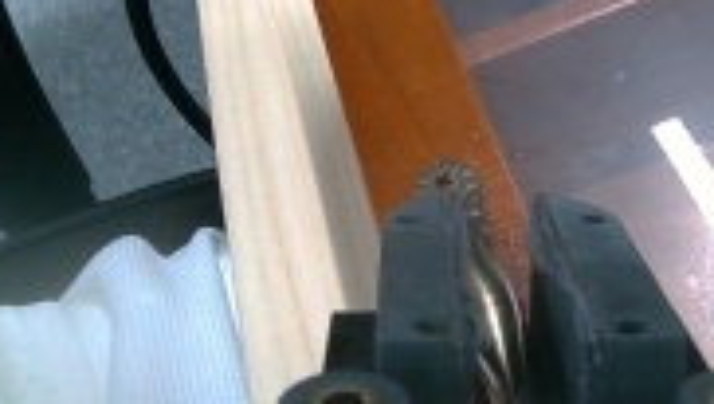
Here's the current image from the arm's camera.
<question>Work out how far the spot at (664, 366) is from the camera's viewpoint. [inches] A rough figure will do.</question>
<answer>3 inches</answer>
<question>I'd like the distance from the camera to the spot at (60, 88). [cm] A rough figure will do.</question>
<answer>143 centimetres</answer>
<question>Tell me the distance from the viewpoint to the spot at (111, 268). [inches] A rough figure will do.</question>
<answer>13 inches</answer>
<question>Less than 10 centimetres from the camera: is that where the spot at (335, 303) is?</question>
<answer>no</answer>
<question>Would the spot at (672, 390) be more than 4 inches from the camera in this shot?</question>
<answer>no</answer>
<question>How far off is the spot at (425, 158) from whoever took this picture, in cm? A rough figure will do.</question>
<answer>16 centimetres</answer>
